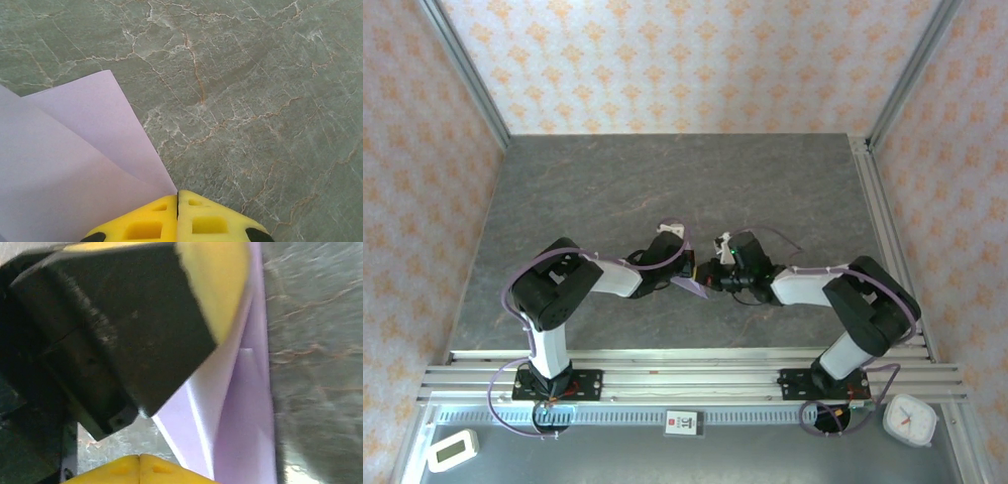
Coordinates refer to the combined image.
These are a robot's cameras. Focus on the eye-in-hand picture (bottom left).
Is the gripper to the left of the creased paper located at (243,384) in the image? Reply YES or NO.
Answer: YES
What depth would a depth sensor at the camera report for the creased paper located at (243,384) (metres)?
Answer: Approximately 0.112 metres.
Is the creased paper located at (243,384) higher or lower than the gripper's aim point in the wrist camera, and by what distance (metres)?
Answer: Moving 0.015 metres up aligns it.
